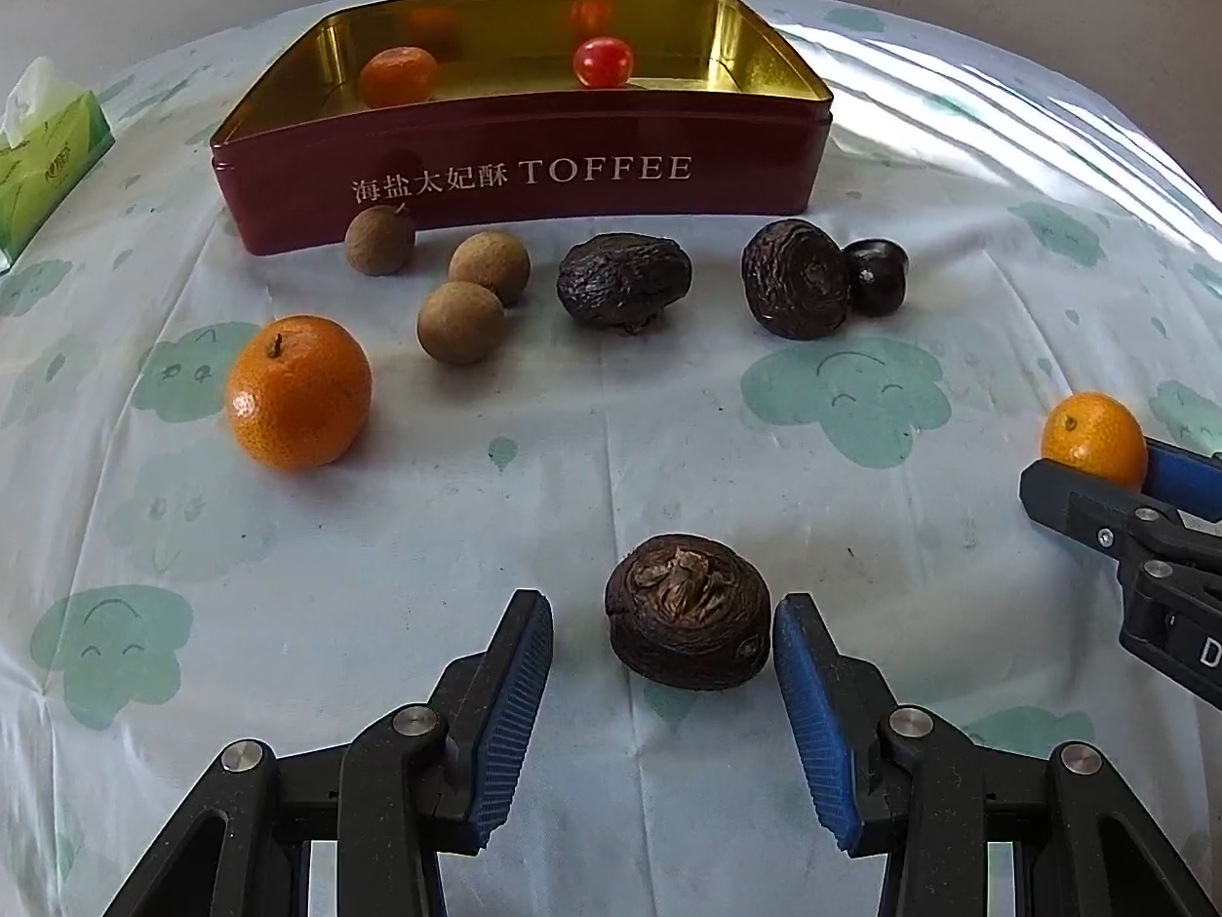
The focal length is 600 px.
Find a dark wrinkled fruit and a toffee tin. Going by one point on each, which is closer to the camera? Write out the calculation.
Dark wrinkled fruit: at (689, 610), depth ~ 11.4 cm
Toffee tin: at (521, 176), depth ~ 18.9 cm
Compare the depths: 11.4 < 18.9
Closer to the camera: dark wrinkled fruit
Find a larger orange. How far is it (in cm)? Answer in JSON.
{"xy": [298, 392], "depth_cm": 12.4}
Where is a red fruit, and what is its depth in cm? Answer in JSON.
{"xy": [604, 60], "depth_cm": 25.3}
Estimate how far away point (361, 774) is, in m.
0.062
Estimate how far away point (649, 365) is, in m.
0.172
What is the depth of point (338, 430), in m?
0.135
